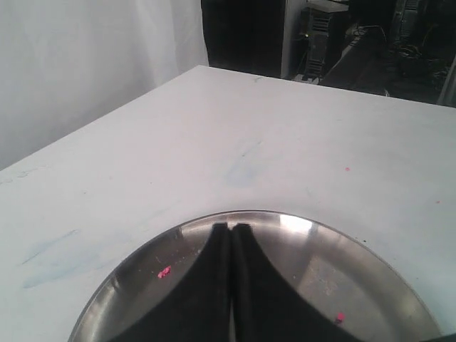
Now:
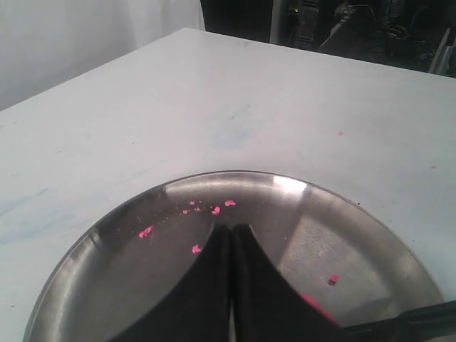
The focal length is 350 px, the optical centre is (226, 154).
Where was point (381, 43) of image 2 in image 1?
[393, 63]
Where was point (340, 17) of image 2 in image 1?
[351, 39]
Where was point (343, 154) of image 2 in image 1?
[349, 190]
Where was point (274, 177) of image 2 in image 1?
[282, 216]
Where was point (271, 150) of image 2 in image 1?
[280, 188]
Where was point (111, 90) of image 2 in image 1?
[130, 131]
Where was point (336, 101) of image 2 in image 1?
[343, 136]
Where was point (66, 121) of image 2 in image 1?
[90, 163]
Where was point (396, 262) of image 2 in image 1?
[399, 301]
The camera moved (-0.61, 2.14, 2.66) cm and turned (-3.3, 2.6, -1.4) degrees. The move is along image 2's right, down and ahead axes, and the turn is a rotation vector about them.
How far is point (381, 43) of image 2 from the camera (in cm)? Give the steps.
Match in image 1: (393, 63)
Lens distortion: small
With the camera's turn undone = (393, 63) rotated by (3.3, -2.6, 1.4) degrees = (379, 47)
Parallax in y = 47 − 43 = 4 px, too small to triangulate
Depth ≈ 269.4 cm
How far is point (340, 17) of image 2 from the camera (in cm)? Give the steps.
Match in image 1: (351, 39)
Lens distortion: small
With the camera's turn undone = (351, 39) rotated by (3.3, -2.6, 1.4) degrees = (339, 21)
Parallax in y = 21 − 17 = 4 px, too small to triangulate
Depth ≈ 288.9 cm
